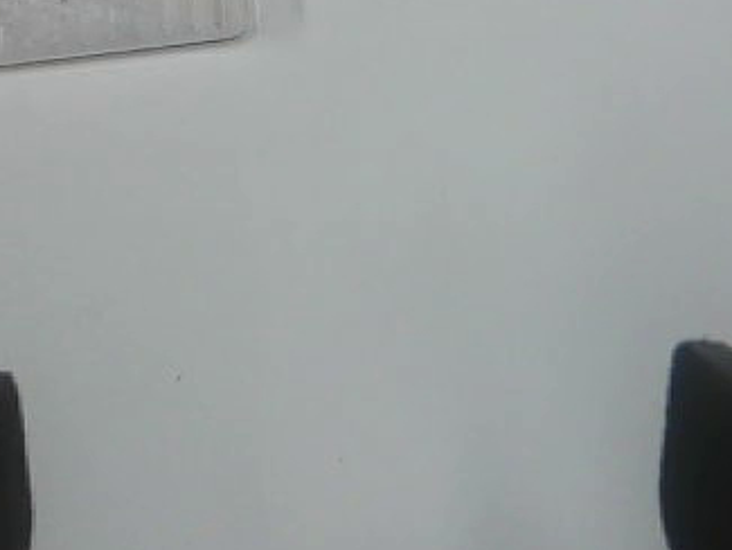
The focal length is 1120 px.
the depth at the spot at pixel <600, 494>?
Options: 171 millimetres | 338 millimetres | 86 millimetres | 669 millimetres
338 millimetres
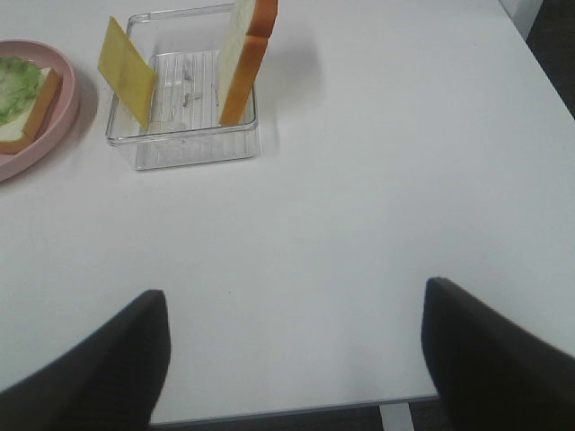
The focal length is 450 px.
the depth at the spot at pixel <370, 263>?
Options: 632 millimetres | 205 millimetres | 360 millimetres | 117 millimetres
360 millimetres
